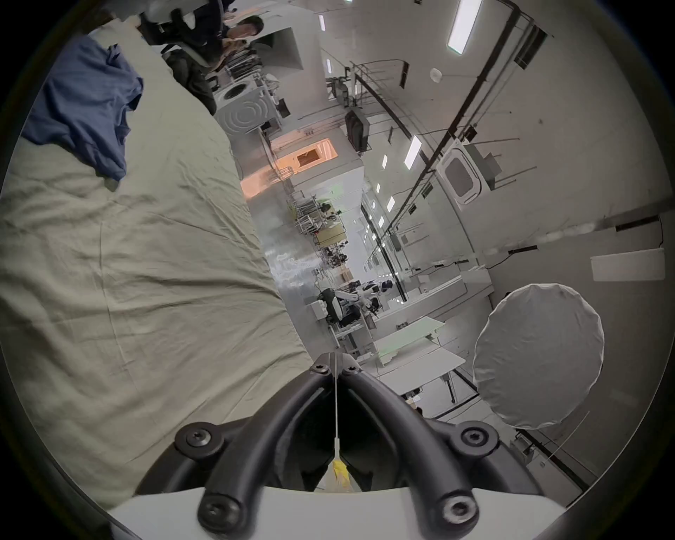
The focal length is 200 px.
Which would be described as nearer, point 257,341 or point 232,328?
point 232,328

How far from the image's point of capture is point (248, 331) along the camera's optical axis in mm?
599

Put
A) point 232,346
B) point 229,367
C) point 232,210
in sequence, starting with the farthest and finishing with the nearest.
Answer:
point 232,210 → point 232,346 → point 229,367

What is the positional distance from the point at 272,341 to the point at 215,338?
357 millimetres

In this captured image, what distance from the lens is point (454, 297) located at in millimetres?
4840

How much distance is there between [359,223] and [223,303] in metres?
7.850

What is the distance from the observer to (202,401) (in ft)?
0.933

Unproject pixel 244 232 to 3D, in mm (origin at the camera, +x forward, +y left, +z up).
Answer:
(814, 414, 169)

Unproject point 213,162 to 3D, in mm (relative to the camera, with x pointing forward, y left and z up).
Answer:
(618, 491, 426)

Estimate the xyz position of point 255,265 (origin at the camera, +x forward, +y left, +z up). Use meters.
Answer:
(0.844, 0.367, 0.023)

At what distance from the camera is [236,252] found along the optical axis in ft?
2.272

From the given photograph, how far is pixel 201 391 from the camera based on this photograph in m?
0.294

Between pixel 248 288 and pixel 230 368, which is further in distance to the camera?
pixel 248 288

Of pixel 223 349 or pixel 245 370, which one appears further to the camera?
pixel 245 370

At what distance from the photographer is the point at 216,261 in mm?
534

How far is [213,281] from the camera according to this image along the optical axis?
0.488 m

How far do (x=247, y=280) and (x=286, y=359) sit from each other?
0.386 meters

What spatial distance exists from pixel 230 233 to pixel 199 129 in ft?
1.444

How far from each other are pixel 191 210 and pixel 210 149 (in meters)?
0.357

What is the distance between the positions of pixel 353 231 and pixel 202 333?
25.796 ft

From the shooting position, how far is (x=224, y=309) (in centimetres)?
50.5

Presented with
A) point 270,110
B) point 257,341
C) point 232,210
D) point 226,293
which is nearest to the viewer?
point 226,293

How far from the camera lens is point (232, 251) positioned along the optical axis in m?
0.656
